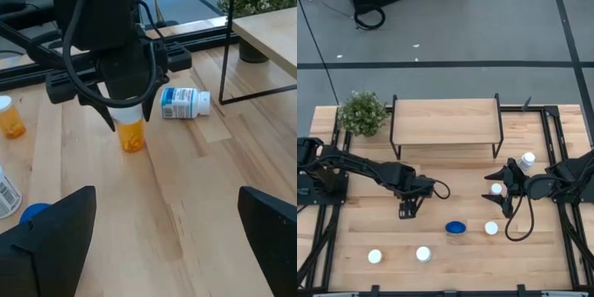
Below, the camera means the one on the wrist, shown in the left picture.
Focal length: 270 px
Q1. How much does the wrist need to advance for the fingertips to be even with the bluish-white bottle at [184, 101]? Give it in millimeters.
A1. About 349 millimeters, forward only.

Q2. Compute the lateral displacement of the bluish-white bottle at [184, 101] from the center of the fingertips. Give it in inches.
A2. 2.1 inches right, roughly.

